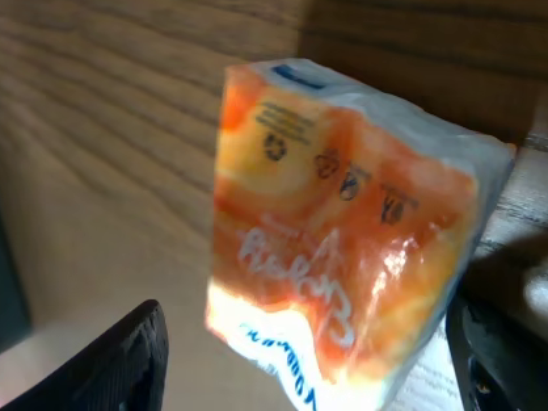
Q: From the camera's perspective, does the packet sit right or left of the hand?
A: Right.
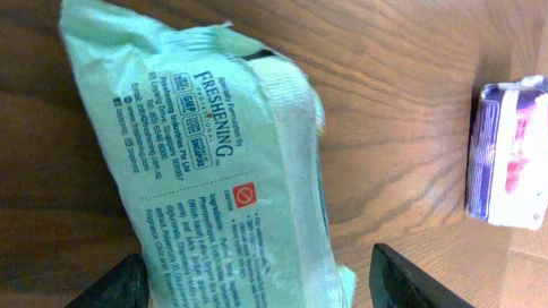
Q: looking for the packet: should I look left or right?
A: Right.
